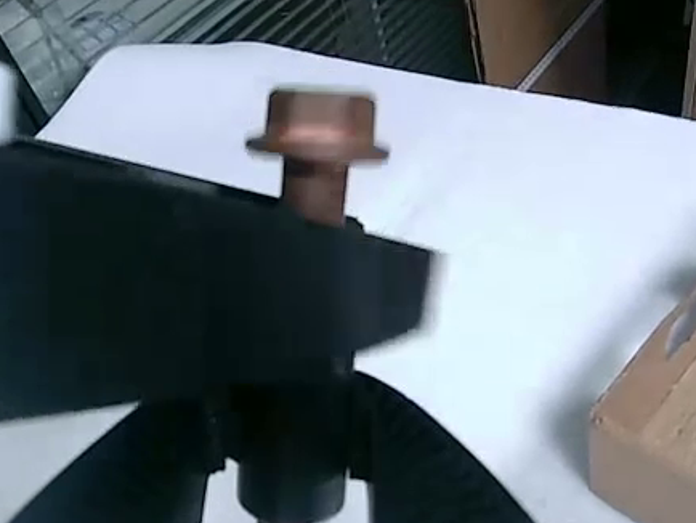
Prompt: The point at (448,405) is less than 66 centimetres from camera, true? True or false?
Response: true

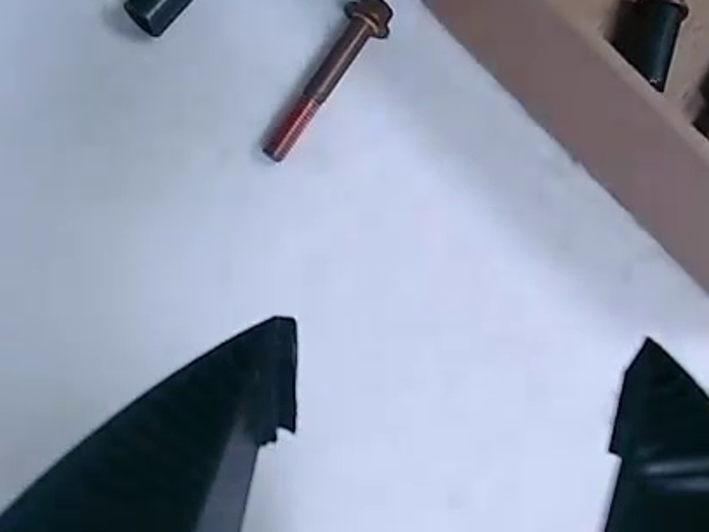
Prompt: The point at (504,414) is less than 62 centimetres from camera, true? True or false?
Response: true

